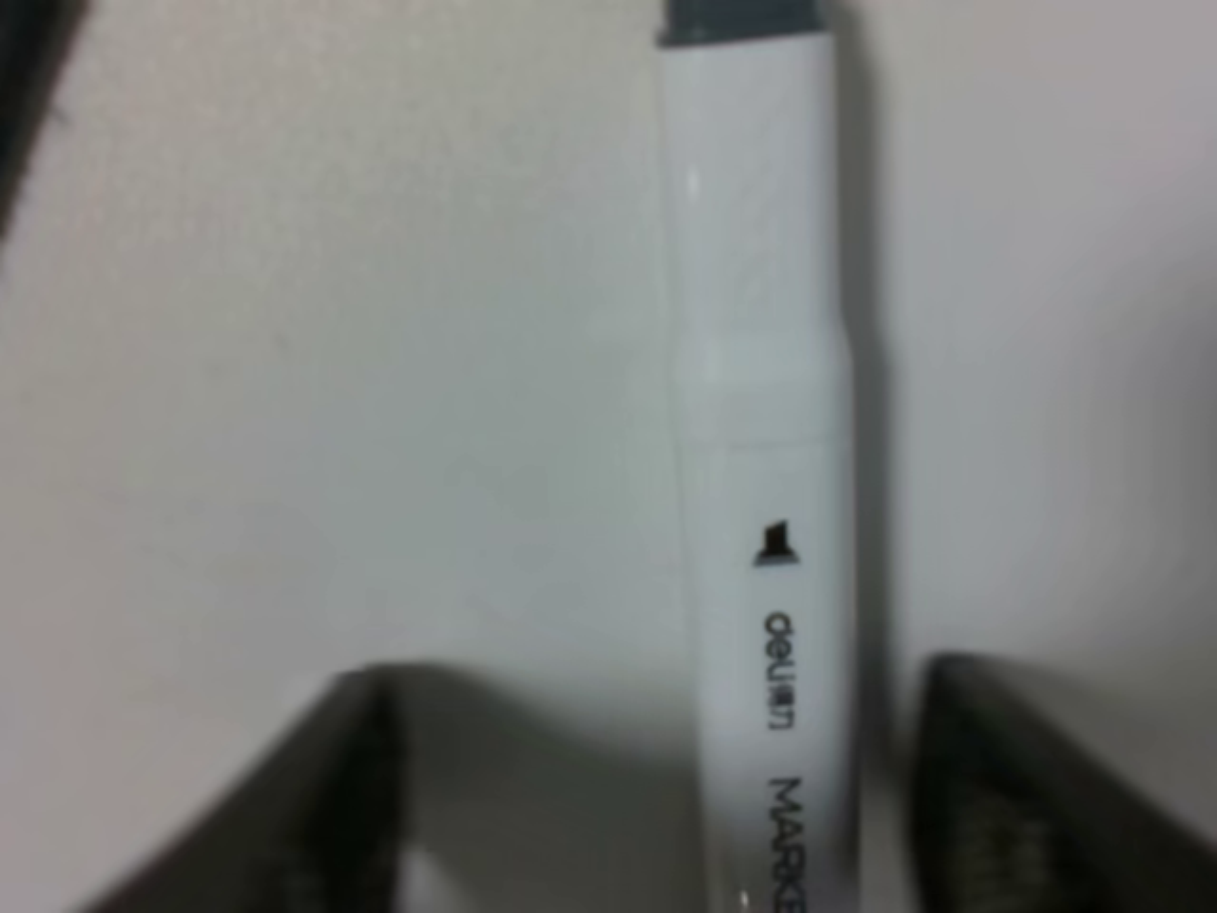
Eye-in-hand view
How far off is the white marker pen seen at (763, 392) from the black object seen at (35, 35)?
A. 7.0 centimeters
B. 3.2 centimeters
A
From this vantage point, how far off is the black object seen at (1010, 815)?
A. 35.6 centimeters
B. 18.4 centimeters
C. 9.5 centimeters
C
